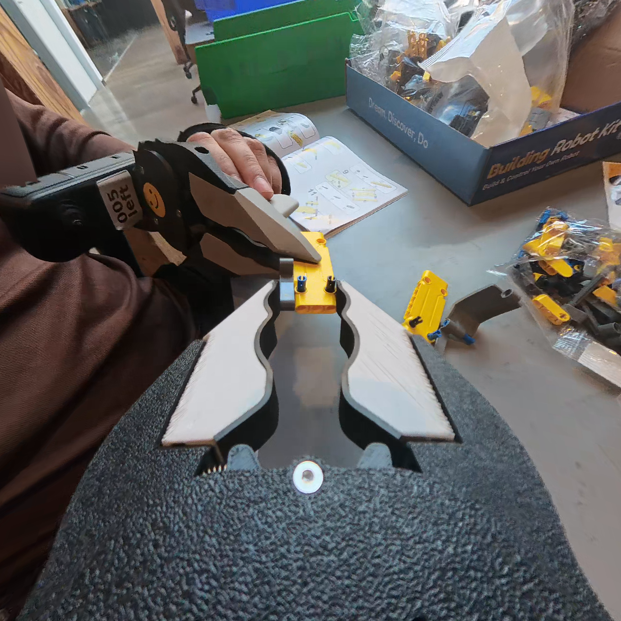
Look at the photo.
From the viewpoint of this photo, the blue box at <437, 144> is 281 mm away.
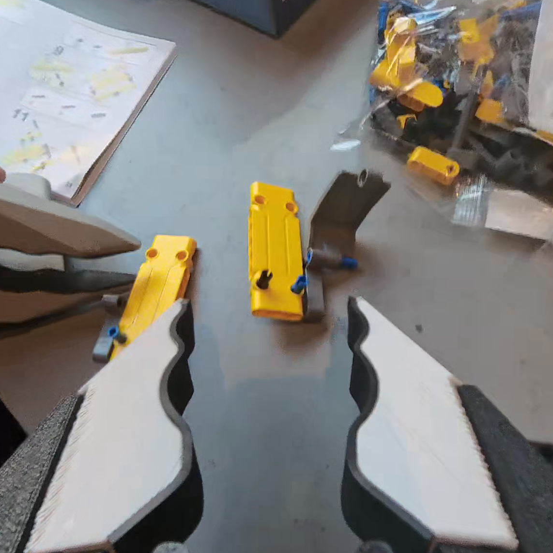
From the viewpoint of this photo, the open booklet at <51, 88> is 284 mm away.
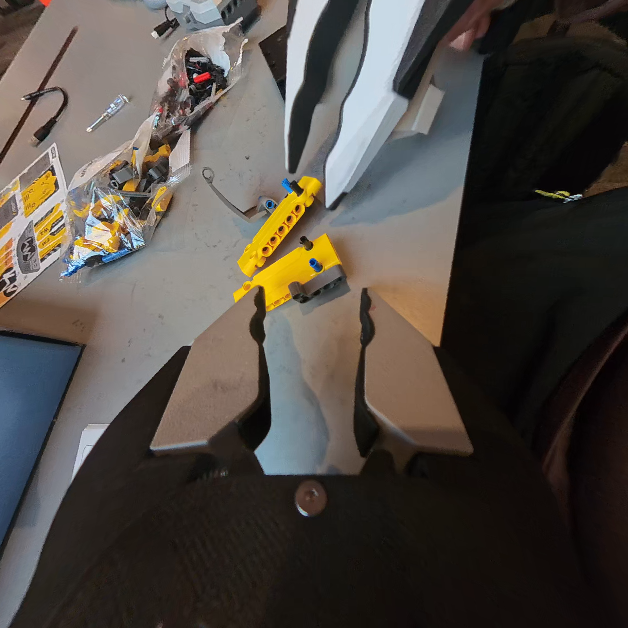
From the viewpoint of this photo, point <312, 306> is 164 mm away.
